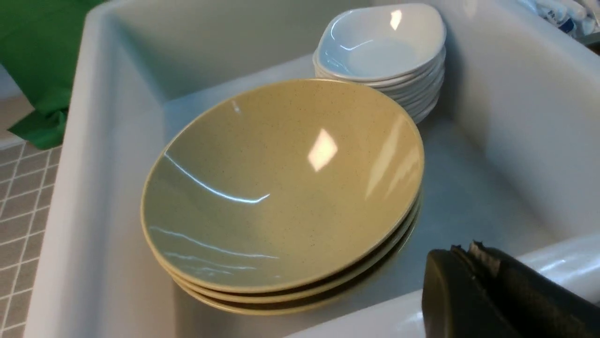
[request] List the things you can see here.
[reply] There are large tan bowls, a stack of small white bowls, a white bin, a green cloth-like item, a grey tiled surface and a dark gripper.
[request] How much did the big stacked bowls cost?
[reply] I can't tell what they cost from a photo.
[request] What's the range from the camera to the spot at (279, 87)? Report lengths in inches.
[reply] 15.6 inches
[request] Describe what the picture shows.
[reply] A white bin holds a tilted stack of large tan bowls and, behind it, a stack of small white bowls, with part of a dark gripper at the lower right.
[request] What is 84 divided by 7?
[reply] 84 divided by 7 is 12.
